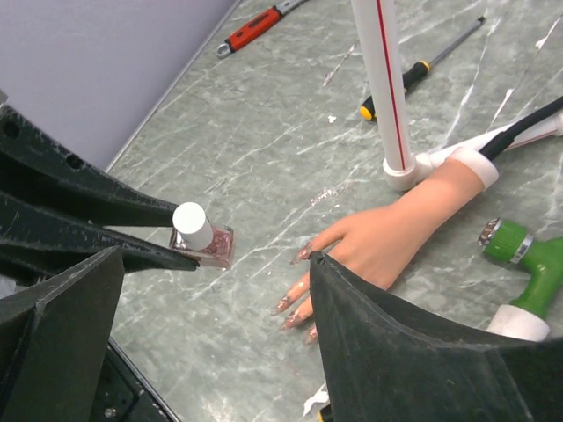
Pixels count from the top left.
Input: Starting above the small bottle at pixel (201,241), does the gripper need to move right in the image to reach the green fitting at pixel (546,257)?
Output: Yes.
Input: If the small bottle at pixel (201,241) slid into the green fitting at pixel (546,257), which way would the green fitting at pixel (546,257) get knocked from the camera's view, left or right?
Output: Right.
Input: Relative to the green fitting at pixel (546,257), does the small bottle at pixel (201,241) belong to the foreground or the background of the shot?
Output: The foreground.
